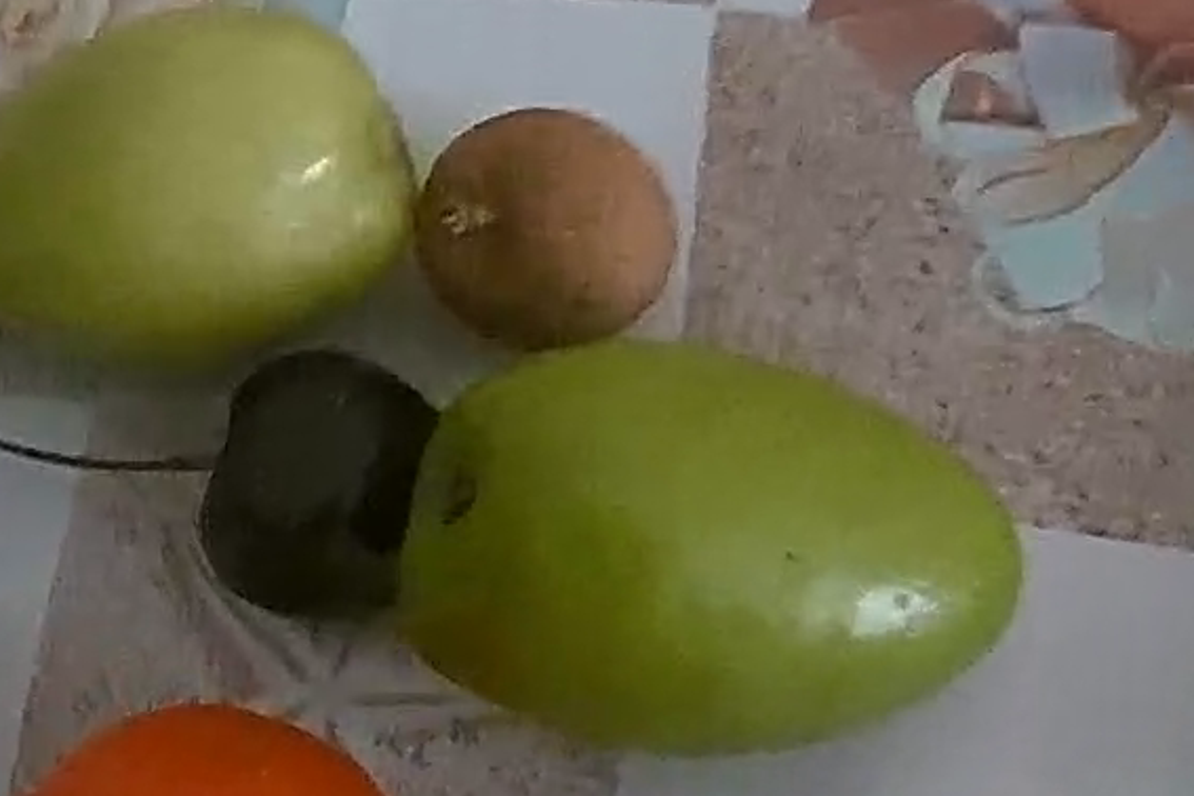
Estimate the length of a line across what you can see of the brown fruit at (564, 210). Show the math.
True span ≈ 2.5 cm
Edge pixels: (458, 317), (631, 144)
Apparent span = √((631 − 458)² + (317 − 144)²) = 245 px
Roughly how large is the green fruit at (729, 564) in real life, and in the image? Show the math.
True span ≈ 5.4 cm
Edge pixels: (418, 486), (1000, 632)
Apparent span = √((1000 − 418)² + (632 − 486)²) = 600 px
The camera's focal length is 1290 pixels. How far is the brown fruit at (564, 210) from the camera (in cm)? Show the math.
Depth = focal length × true span ÷ apparent span = 1290 × 2.5 ÷ 245 = 13.2 cm
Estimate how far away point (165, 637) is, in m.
0.140
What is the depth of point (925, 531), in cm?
10.5
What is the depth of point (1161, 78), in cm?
13.7
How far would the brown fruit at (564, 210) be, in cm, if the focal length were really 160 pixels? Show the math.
Depth = focal length × true span ÷ apparent span = 160 × 2.5 ÷ 245 = 1.6 cm
